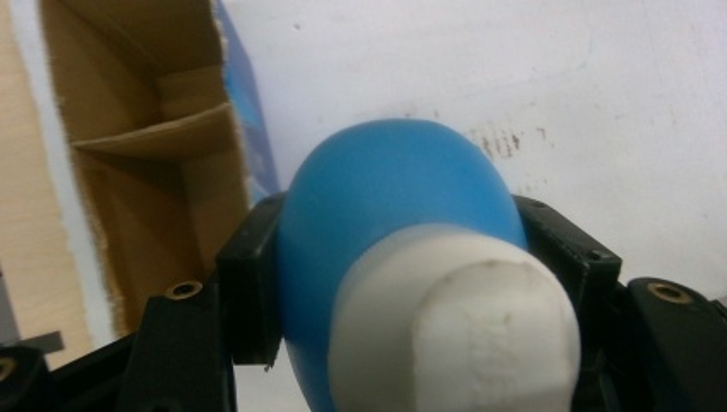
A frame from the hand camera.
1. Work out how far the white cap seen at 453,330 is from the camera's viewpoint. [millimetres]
54 millimetres.
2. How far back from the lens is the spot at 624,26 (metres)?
0.428 metres.
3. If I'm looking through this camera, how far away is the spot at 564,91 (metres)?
0.421 metres.
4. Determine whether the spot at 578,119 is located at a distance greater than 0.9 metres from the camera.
No.
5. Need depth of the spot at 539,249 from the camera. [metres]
0.090 metres.
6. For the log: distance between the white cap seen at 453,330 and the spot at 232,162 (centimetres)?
37.2 centimetres.
